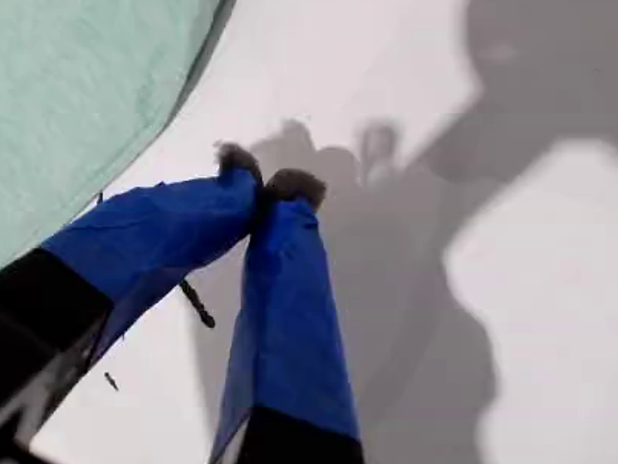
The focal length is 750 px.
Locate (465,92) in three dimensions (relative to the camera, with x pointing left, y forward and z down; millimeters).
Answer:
(-37, 183, -33)

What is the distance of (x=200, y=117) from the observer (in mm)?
217

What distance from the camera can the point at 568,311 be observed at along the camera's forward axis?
6.96 inches

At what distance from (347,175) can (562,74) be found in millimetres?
56

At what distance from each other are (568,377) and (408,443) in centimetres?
4.4

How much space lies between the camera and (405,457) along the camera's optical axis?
0.20m

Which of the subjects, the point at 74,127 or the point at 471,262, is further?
the point at 74,127

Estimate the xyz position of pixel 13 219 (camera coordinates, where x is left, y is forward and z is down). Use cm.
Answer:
(10.2, 25.5, -0.4)

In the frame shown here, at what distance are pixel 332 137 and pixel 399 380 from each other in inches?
2.60

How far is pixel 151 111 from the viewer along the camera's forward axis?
0.22m

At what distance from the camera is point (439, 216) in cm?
18.8

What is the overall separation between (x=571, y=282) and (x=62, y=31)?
0.551 feet

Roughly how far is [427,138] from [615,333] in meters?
0.06

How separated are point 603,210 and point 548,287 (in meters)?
0.02

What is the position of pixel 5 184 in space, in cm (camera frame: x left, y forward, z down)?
(10.5, 25.5, -1.7)

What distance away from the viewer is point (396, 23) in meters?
0.19

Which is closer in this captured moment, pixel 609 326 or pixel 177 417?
pixel 609 326

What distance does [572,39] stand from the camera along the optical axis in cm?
17.2

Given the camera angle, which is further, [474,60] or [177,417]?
[177,417]

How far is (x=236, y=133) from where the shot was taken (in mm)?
211

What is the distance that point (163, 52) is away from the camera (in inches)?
8.61
